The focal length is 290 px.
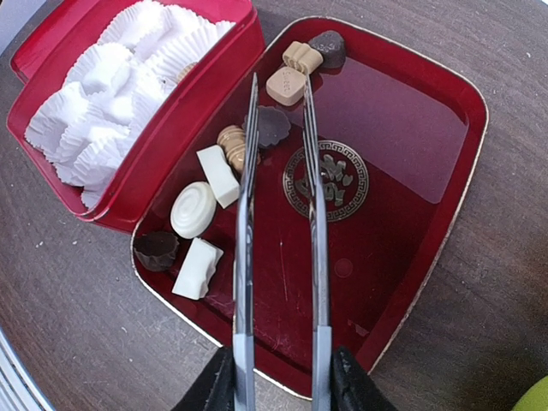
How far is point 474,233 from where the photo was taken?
0.164 meters

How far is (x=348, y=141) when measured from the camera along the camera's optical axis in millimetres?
189

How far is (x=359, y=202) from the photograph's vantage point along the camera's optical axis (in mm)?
178

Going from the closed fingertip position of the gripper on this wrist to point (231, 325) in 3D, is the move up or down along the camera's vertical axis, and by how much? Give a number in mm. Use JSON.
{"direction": "down", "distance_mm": 22}

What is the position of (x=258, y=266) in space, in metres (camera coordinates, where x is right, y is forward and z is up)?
(-0.012, 0.177, -0.039)

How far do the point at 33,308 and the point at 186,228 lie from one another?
0.620ft

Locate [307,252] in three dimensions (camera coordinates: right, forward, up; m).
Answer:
(0.018, 0.175, -0.030)

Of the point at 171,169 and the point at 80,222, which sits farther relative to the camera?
the point at 80,222

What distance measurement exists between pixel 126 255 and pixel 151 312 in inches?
1.81

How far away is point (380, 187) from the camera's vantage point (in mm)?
179

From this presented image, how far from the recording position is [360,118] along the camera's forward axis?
193mm

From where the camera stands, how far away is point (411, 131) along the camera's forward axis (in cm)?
18.6

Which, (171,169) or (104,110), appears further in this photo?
(104,110)

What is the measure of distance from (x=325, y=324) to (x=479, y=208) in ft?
0.510

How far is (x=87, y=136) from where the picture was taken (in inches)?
8.19

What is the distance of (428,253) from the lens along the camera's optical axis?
15.3 centimetres

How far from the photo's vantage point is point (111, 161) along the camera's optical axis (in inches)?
7.75

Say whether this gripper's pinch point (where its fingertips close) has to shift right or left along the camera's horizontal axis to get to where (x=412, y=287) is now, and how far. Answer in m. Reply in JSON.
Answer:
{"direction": "right", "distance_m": 0.075}

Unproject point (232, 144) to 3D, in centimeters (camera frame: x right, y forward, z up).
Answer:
(-2.9, 18.0, 3.8)

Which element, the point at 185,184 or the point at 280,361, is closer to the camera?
the point at 280,361

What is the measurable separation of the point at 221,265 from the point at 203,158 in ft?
0.223

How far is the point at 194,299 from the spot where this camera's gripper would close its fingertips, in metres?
0.083

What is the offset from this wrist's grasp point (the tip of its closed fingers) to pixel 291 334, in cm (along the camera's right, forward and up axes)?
(0.6, 7.2, -2.5)

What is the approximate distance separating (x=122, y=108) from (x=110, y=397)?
23.5cm

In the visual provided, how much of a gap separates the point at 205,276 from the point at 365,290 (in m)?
0.095
